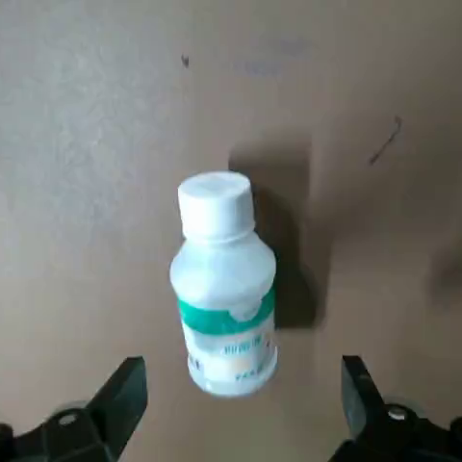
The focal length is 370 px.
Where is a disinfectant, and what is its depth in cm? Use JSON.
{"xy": [225, 290], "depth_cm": 14.8}
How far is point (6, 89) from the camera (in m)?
0.16
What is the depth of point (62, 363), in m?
0.26
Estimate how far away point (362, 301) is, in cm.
18.6
